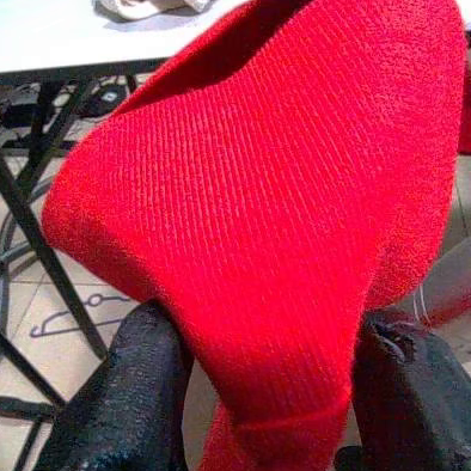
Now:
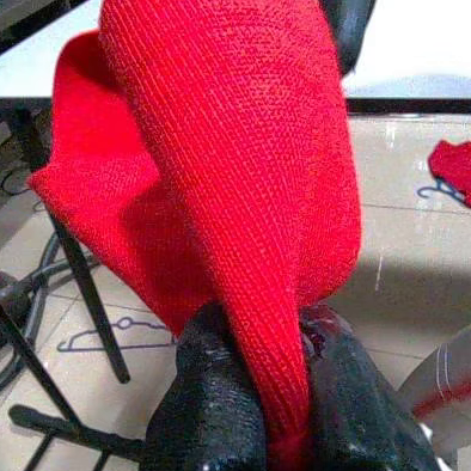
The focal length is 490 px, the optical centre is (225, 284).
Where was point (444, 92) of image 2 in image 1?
hidden
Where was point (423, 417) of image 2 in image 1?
hidden
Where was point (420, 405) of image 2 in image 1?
hidden
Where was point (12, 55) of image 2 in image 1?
out of view
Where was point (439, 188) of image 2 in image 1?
hidden
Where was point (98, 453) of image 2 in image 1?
hidden
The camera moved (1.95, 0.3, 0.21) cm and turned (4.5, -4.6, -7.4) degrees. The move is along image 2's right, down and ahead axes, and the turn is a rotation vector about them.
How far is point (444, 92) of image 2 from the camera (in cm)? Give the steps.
In image 1: hidden, so can't triangulate
Depth by eye ≈ 46.8 cm
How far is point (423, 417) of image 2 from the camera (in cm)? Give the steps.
In image 1: hidden, so can't triangulate
Depth by eye ≈ 45.4 cm
